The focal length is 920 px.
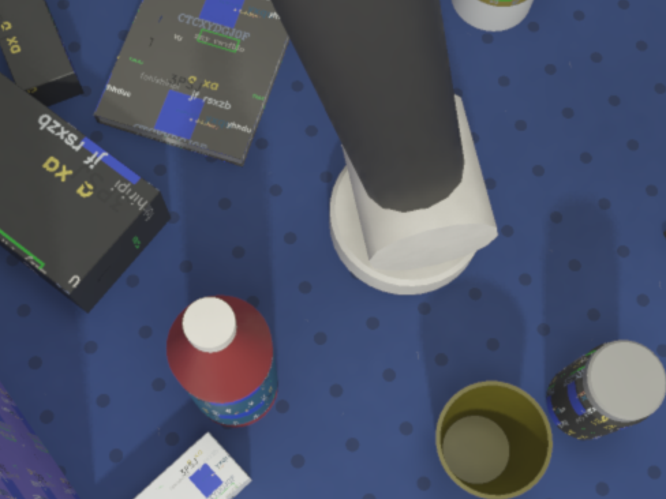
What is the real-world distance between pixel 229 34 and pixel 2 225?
0.262m

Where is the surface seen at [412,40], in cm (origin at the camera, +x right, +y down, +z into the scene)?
(3.7, -9.7, 43.0)

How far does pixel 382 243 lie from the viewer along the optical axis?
663 millimetres

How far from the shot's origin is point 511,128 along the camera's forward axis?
82.5cm

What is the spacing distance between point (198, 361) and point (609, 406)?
28.6 centimetres

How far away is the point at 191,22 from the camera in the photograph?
82.9 centimetres

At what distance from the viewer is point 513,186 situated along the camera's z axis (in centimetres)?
80.8

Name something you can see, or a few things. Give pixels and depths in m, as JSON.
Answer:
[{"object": "cup", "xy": [494, 441], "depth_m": 0.736}, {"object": "jar", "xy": [606, 390], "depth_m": 0.641}]

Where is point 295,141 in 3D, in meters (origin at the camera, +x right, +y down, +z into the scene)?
(-0.033, -0.095, 0.815)

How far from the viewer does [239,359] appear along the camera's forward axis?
57.2 centimetres

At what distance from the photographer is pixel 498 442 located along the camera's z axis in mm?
736

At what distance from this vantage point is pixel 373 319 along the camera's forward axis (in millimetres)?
768

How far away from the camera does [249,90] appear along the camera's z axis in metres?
0.810
